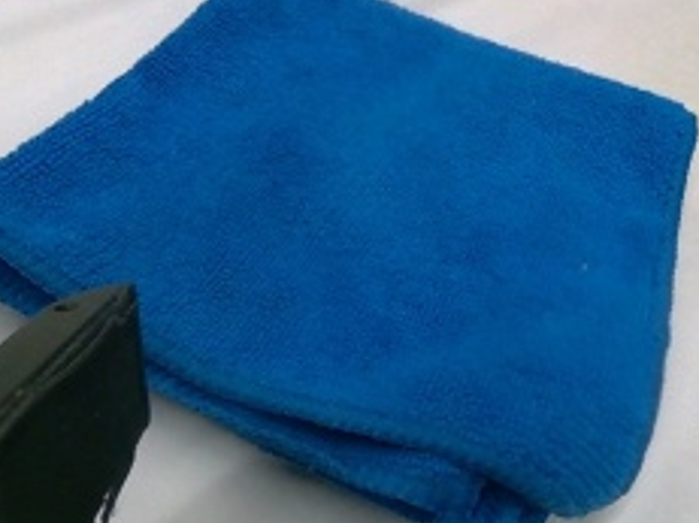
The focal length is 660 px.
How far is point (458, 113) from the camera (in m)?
0.196
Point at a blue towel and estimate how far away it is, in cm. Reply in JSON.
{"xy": [373, 194], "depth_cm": 17.3}
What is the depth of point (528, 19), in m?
0.257
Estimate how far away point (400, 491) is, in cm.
12.5
